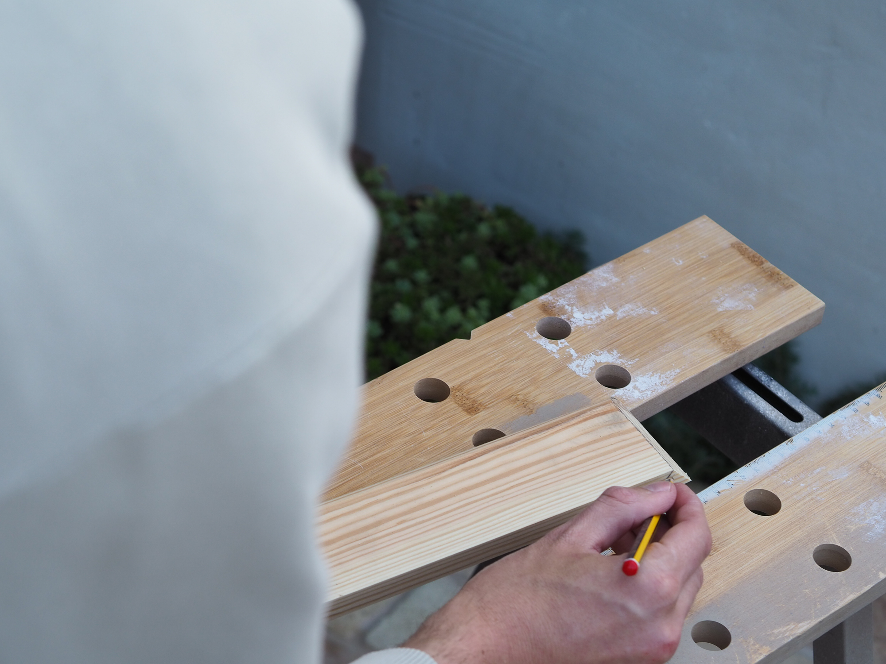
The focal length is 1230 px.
From the camera's point of view, which is nearer: pixel column 4, row 473 or the yellow pencil?
A. pixel column 4, row 473
B. the yellow pencil
Answer: A
camera to pixel column 152, row 344 distance pls
A. 209.6cm
B. 41.1cm
C. 121.7cm
D. 70.7cm
Answer: B
distance from camera to pixel column 172, row 484?
A. 19.9cm
B. 42.1cm
C. 28.9cm
D. 61.2cm
Answer: B
Any idea how far the yellow pencil at pixel column 639, row 545 is from pixel column 152, row 344?
A. 33.0cm
B. 15.8cm
Answer: A
What distance separates pixel column 4, row 473 from pixel column 172, row 484?
A. 8.7cm
B. 5.5cm
C. 13.6cm
Answer: B
